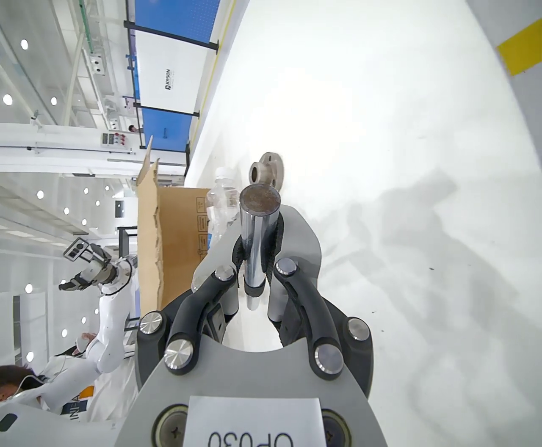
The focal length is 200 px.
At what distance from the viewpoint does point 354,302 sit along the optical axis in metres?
0.143

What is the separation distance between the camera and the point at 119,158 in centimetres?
350.6

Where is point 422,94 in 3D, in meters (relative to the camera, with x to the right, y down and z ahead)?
(0.088, -0.065, 0.099)

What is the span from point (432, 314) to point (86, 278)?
2.354 feet

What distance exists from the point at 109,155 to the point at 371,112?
4.337m

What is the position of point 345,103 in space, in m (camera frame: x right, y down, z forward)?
(0.065, -0.084, 0.146)

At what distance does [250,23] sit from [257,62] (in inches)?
2.97

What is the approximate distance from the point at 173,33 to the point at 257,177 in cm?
327.6

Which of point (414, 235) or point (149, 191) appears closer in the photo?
point (414, 235)

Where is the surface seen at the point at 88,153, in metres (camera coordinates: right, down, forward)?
(-2.795, -1.051, 3.307)

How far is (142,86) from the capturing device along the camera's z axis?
2.998m

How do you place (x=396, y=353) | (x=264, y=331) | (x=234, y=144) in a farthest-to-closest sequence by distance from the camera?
(x=234, y=144) → (x=264, y=331) → (x=396, y=353)

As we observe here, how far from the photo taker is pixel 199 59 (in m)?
2.776

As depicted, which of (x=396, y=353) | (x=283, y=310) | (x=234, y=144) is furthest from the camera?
(x=234, y=144)

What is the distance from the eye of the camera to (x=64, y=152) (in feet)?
10.343

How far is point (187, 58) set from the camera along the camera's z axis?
8.969 feet

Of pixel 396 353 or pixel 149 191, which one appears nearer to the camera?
pixel 396 353

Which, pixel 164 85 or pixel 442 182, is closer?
pixel 442 182

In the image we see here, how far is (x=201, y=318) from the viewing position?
7.0 centimetres

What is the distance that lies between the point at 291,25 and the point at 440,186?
21.9cm

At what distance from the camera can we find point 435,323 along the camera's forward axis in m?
0.096

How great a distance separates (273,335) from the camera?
24.3 centimetres

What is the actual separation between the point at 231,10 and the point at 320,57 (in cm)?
295.4
